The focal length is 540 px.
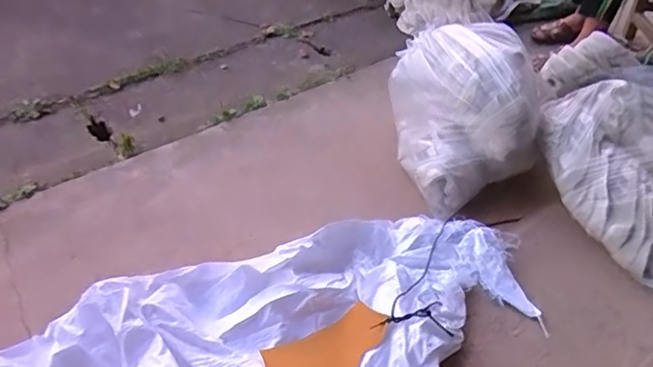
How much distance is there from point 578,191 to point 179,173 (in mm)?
964

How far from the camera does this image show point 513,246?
1125 millimetres

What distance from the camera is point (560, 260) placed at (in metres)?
1.122

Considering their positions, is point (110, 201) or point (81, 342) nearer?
point (81, 342)

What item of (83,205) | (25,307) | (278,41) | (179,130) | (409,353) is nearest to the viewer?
(409,353)

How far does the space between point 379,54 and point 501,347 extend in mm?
1413

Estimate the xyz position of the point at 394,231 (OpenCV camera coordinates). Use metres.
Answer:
(0.143, 0.102, 1.143)

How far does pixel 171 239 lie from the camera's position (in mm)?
1166

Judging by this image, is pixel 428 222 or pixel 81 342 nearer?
pixel 81 342

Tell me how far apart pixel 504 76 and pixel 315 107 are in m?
0.596

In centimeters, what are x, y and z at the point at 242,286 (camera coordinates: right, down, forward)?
(-15.8, 19.3, 102.4)

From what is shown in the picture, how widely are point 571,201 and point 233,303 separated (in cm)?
71.0

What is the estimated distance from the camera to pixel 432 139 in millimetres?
1258

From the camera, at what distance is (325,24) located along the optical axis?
224.2cm

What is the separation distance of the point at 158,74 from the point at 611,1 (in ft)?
4.853

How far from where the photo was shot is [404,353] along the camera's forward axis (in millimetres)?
870

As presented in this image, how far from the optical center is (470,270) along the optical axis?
3.450 feet

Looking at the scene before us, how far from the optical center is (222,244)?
3.810 ft

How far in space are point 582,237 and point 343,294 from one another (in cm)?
55.2

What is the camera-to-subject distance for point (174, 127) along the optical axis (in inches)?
65.32

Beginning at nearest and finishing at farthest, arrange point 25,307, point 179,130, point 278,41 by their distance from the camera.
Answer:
point 25,307, point 179,130, point 278,41

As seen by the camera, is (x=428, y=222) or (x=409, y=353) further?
(x=428, y=222)

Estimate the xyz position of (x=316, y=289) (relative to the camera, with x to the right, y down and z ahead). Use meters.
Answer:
(-0.019, 0.193, 0.995)
